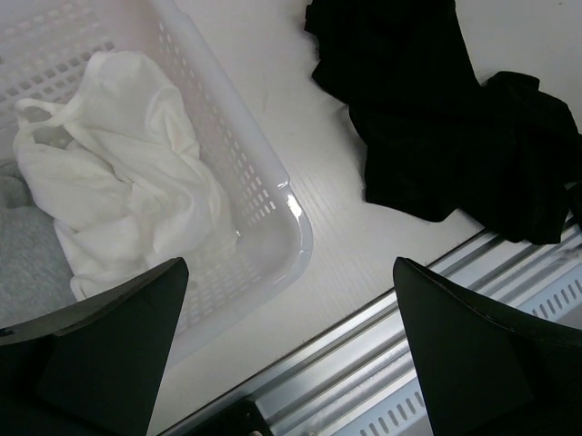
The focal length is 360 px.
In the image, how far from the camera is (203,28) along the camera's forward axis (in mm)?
357

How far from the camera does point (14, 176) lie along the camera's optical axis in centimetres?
28.3

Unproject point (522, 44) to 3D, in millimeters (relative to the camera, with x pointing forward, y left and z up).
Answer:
(415, -269, 210)

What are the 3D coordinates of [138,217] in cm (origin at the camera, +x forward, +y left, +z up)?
(27.0, 11.8, 0.5)

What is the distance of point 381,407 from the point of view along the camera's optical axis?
360 mm

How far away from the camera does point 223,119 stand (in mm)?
259

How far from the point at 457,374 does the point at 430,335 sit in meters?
0.018

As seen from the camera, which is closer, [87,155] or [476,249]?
[87,155]

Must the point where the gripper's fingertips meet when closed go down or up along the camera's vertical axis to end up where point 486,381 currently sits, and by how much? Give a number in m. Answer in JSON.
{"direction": "down", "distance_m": 0.018}

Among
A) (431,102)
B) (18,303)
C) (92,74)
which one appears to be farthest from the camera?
(431,102)

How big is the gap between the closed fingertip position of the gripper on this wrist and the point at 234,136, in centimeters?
14.3

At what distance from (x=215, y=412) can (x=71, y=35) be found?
0.340 m

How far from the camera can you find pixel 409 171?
0.343 meters

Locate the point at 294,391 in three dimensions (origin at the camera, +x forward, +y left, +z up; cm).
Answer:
(34.8, -0.1, -16.4)

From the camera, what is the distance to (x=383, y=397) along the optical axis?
1.185 feet

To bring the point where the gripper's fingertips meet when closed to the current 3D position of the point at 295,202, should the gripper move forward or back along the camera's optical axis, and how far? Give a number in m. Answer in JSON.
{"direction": "forward", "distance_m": 0.104}

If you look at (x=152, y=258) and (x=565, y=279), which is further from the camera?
(x=565, y=279)

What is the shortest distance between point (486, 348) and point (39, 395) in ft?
0.299

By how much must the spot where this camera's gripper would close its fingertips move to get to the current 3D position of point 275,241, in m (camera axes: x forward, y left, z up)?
(0.129, 0.012, 0.003)

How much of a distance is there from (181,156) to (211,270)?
0.344 feet

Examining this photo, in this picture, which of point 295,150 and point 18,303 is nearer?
point 18,303

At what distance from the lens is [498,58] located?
409 millimetres

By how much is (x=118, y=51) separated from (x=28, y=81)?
73mm

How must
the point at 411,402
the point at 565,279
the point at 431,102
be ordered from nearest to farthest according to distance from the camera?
the point at 431,102, the point at 411,402, the point at 565,279

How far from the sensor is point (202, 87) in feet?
0.851

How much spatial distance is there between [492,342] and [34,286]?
29.1 centimetres

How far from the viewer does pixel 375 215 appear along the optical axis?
1.227ft
